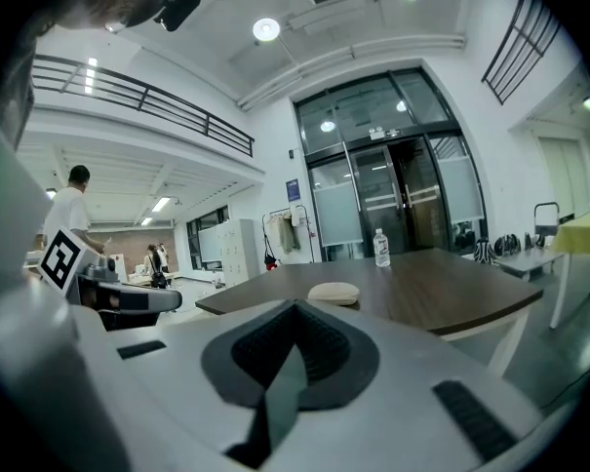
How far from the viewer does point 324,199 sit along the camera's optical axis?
3.115m

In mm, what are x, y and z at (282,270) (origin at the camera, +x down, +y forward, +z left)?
(254, 1058, 92)

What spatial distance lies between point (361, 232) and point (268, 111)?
391.8 cm

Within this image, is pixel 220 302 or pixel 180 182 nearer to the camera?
pixel 220 302

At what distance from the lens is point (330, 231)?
10.214 ft

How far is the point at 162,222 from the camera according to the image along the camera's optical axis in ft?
17.079

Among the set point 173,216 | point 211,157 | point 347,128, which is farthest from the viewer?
point 173,216

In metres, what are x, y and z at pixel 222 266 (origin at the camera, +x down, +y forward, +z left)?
(0.846, 3.728, 1.958)

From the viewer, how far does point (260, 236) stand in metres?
3.544

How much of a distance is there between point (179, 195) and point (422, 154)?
6.056m

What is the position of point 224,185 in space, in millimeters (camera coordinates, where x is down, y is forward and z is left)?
(-1429, 3833, 2013)

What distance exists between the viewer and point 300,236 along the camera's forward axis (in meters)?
2.999

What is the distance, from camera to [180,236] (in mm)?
5602

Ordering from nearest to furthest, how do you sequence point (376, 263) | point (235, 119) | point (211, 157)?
1. point (376, 263)
2. point (211, 157)
3. point (235, 119)

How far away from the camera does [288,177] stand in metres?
3.112

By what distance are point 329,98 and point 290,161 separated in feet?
6.739

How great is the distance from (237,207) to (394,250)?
3927mm

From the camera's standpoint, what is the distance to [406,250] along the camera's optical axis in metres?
2.378

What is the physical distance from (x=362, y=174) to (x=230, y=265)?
3.722 meters

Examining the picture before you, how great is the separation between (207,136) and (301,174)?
2073 mm

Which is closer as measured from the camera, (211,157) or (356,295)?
(356,295)

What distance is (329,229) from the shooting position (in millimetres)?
3115
